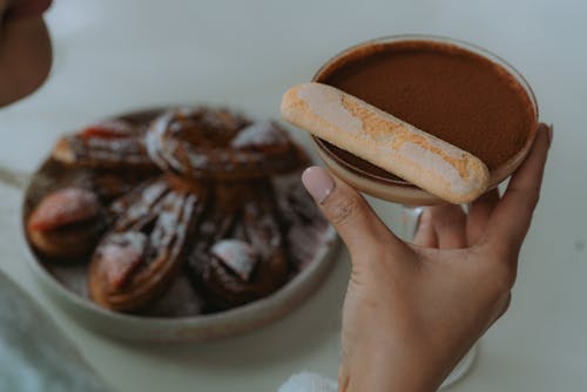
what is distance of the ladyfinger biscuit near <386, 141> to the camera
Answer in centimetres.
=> 51.5 centimetres
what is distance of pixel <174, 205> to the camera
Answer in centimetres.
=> 75.3 centimetres
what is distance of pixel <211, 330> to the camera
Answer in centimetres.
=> 70.5 centimetres
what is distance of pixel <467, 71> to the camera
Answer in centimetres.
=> 57.3 centimetres
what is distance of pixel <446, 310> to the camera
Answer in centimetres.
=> 51.5 centimetres
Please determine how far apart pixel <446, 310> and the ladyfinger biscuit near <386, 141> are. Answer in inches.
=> 3.2 inches
